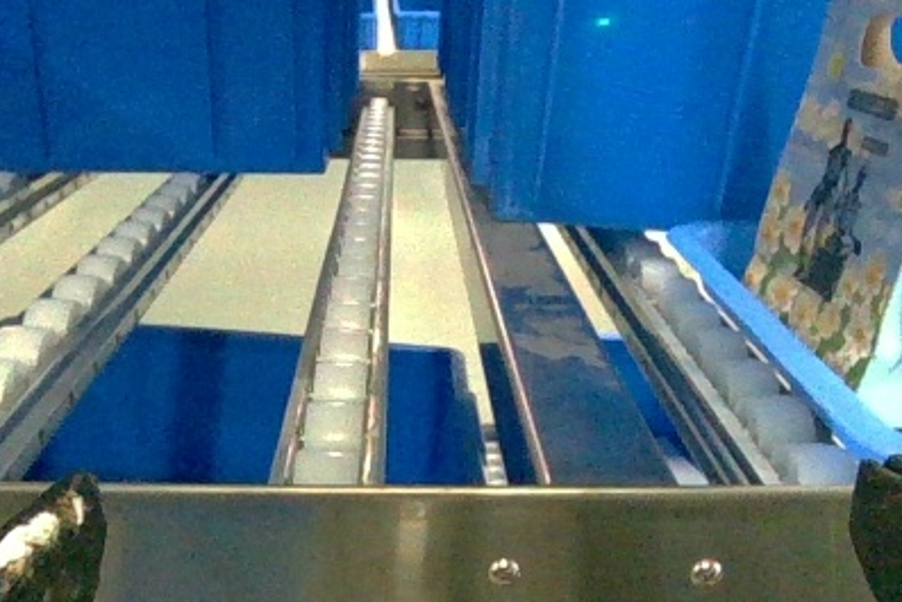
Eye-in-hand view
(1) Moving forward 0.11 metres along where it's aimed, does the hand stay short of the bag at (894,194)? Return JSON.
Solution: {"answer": true}
